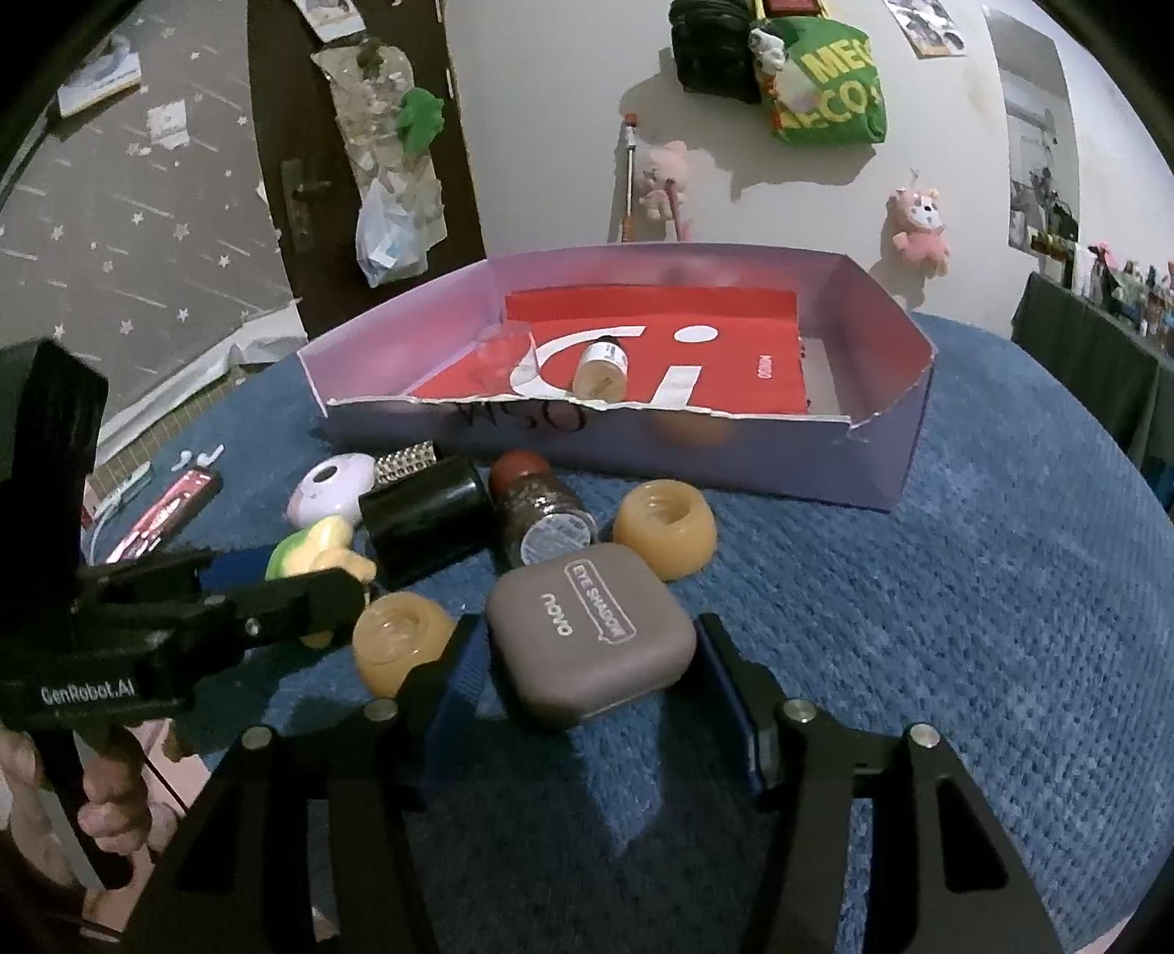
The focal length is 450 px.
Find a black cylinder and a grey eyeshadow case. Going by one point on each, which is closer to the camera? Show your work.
Black cylinder: at (434, 518), depth ~ 14.6 cm
Grey eyeshadow case: at (588, 630), depth ~ 10.5 cm
Depths: 10.5 < 14.6
Closer: grey eyeshadow case
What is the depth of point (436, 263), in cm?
122.3
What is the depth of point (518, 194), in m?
1.243
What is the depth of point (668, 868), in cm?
7.7
